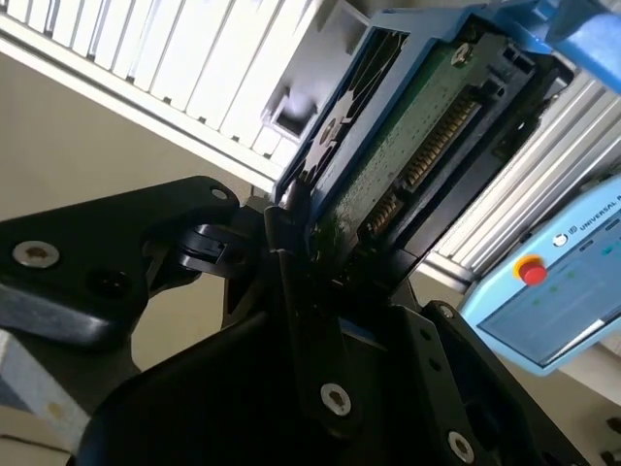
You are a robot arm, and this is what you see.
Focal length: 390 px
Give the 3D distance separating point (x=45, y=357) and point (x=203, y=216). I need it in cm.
5 cm
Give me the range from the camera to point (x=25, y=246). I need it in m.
0.07 m
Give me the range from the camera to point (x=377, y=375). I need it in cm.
9 cm
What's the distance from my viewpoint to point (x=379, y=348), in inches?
4 in
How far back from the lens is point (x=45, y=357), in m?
0.06 m
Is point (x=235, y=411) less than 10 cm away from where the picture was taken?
yes
